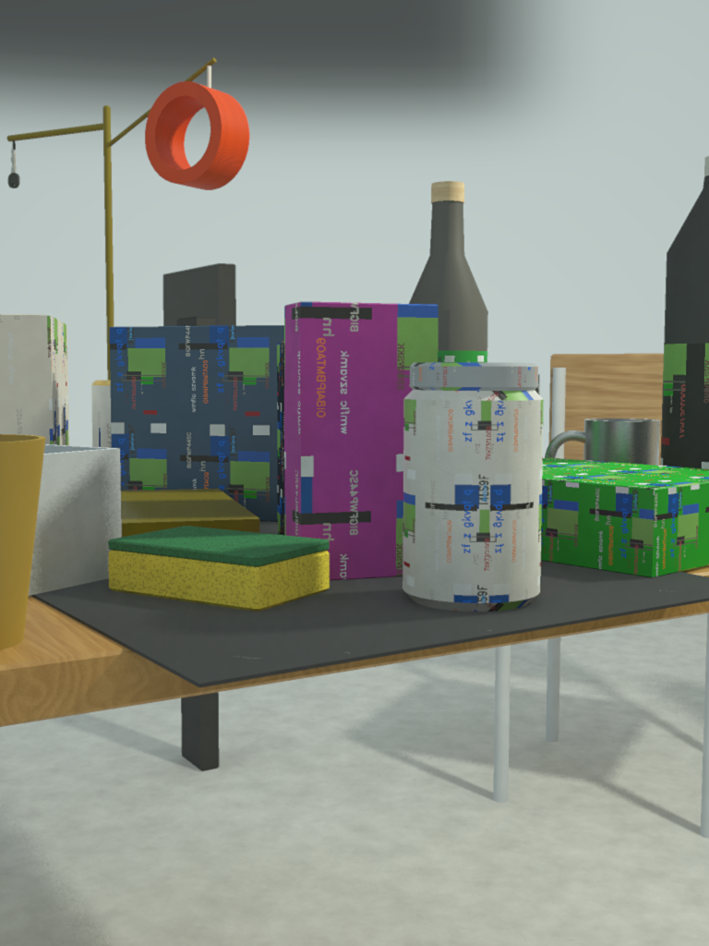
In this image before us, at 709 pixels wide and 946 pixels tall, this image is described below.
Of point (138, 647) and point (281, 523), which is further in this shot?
point (281, 523)

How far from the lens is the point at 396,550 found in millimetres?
696

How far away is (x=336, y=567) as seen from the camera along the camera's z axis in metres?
0.685

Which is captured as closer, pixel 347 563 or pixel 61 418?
pixel 347 563

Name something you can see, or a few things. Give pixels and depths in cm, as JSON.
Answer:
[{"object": "sponge", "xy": [220, 566], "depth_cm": 60.4}, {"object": "jar", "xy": [473, 485], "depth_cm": 58.5}]

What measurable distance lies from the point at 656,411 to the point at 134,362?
154.9 cm

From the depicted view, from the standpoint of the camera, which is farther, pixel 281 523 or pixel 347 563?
pixel 281 523

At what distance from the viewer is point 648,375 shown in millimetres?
2292

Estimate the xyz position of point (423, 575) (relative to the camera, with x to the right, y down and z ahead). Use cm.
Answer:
(3.8, 5.6, 60.2)

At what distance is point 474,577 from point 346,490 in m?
0.125

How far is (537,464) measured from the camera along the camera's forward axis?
1.978 feet

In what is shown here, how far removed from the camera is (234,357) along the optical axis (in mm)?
950

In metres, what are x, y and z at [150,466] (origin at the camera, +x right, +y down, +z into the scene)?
(-0.181, -0.006, 0.983)

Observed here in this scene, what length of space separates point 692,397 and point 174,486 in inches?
17.73

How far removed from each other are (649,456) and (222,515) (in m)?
0.422

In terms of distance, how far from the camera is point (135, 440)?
0.985 m

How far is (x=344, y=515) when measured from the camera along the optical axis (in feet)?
2.242

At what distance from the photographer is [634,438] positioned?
0.989 meters
